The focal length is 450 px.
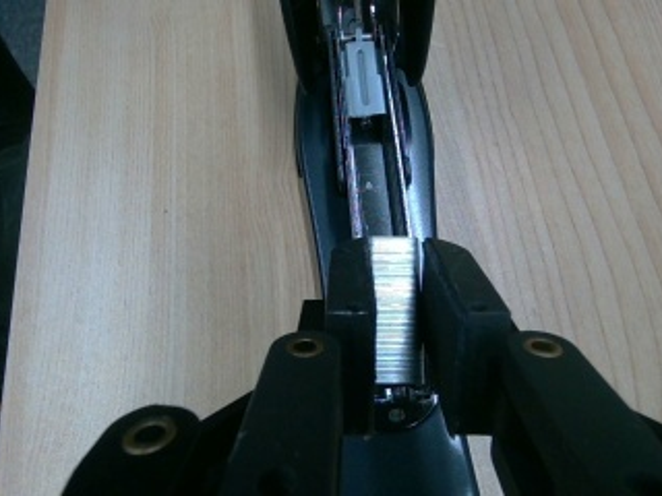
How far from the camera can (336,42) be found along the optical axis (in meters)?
0.148

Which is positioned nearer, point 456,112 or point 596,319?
point 596,319

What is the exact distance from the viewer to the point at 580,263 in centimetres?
16.1

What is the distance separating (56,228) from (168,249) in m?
0.047

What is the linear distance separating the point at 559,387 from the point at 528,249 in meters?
0.116

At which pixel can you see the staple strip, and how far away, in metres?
(396,304), 0.097 metres

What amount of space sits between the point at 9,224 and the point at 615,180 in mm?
313

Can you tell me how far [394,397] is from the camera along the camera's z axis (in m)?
0.133

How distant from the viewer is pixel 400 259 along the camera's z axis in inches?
3.95

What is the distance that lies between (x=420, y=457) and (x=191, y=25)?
0.675 ft

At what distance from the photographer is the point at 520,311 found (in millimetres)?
158

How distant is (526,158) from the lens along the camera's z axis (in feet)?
0.580

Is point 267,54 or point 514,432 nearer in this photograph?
point 514,432

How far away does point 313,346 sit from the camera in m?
0.072

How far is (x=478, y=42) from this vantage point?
0.197m

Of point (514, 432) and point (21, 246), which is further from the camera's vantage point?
point (21, 246)

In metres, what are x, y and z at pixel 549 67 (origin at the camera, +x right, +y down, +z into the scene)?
(0.095, -0.079, 0.190)

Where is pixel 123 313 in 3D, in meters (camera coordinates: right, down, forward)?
(-0.076, 0.024, 0.170)
